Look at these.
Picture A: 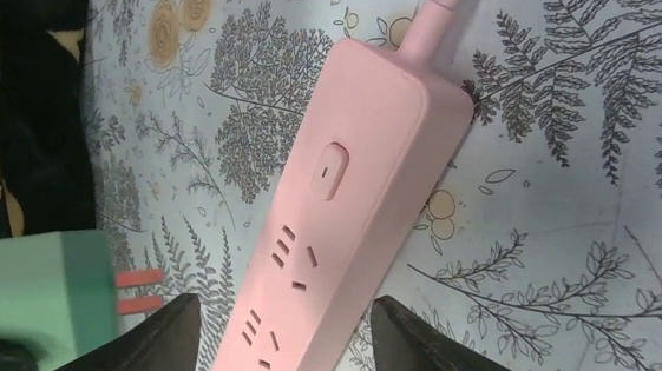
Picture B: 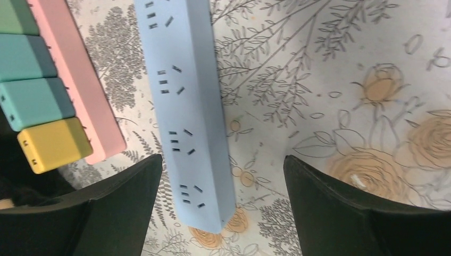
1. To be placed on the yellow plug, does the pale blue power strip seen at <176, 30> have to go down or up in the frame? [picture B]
down
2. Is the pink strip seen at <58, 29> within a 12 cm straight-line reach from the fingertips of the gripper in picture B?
no
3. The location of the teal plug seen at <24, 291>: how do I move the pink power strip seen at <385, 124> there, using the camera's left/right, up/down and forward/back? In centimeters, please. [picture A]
9.8 to the left, then 4.7 down, then 1.0 back
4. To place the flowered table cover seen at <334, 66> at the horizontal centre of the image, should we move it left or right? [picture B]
left
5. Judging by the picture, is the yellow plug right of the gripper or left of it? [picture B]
left
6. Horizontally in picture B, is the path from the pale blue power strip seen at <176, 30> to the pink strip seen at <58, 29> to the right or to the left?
left
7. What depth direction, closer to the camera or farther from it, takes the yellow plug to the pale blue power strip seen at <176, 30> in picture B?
closer
